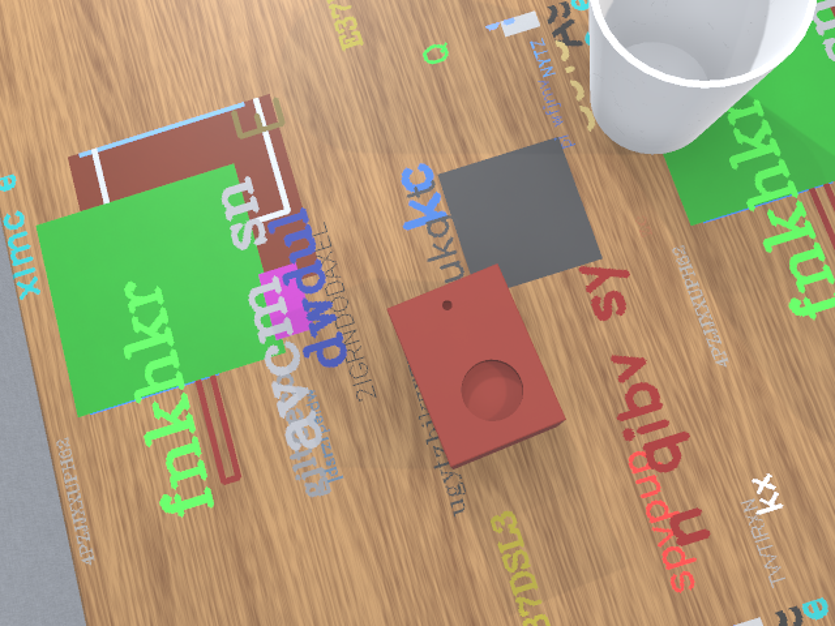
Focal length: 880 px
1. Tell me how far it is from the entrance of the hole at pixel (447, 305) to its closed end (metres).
About 0.003 m
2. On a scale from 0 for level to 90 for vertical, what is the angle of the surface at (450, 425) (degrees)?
About 0°
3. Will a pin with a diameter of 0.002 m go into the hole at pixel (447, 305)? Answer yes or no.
Yes
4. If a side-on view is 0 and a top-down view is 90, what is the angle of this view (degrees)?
About 78°
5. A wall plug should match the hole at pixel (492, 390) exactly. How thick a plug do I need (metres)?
About 0.027 m
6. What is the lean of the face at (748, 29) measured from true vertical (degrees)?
About 8°
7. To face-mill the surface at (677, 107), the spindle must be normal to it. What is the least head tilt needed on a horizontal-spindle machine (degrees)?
About 7°
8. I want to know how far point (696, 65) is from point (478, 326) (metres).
About 0.186 m
